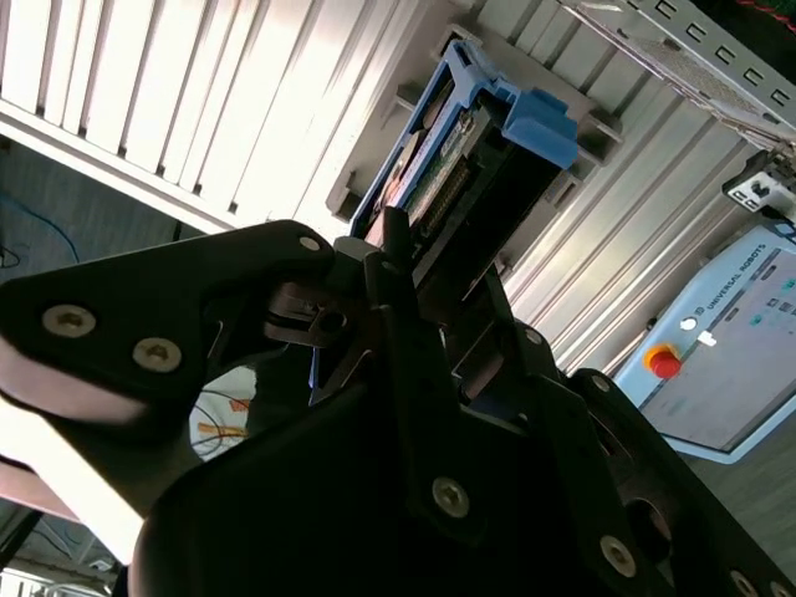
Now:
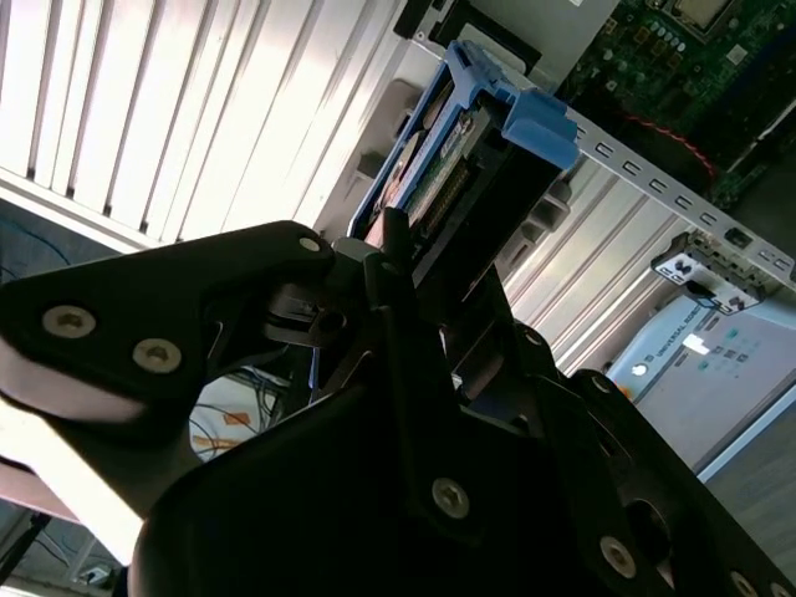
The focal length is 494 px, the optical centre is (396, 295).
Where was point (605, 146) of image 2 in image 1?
[696, 27]
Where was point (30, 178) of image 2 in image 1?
[40, 115]
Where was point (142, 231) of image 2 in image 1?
[159, 175]
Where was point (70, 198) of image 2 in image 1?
[82, 137]
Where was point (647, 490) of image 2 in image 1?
on the gripper
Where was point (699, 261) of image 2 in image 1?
[779, 182]
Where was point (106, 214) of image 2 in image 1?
[120, 156]
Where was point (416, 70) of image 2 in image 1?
out of view
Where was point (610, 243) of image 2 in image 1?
[662, 182]
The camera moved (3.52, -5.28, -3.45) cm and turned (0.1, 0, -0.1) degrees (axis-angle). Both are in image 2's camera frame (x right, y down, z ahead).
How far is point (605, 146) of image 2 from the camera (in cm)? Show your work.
Same point in image 1: (696, 27)
Lens distortion: small
Corrected for the turn = (696, 27) rotated by (-0.1, 0, 0.1) degrees = (696, 29)
Shift in y = 29 - 146 = -117 px
Pixels from centre = 29 - 295 = -266 px
Depth = (focal length · move down - pixels from centre · move ahead) / shift = (494 · (-5.28) - (-266) · (-3.45)) / (-117) = (-2608.32 - 917.7) / (-117) = -3526.02 / (-117) = 30.1 cm
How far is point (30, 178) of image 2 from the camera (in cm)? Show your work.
Same point in image 1: (40, 115)
Lens distortion: small
Corrected for the turn = (40, 115) rotated by (-0.1, 0, 0.1) degrees = (41, 115)
Shift in y = 115 - 178 = -63 px
Pixels from centre = 115 - 295 = -180 px
Depth = (focal length · move down - pixels from centre · move ahead) / shift = (494 · (-5.28) - (-180) · (-3.45)) / (-63) = (-2608.32 - 621) / (-63) = -3229.32 / (-63) = 51.3 cm
